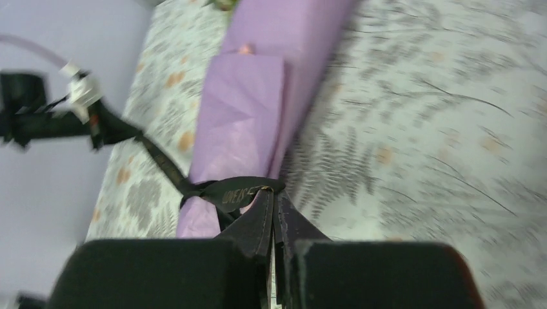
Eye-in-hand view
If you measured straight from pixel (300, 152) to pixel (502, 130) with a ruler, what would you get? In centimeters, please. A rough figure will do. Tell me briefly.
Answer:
Close to 18 cm.
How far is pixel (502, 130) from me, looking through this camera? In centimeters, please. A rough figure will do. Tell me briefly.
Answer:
Close to 20 cm.
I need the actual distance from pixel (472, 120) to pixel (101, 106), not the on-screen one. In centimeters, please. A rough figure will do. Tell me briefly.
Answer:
About 57 cm apart.
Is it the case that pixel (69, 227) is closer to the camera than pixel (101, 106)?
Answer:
No.
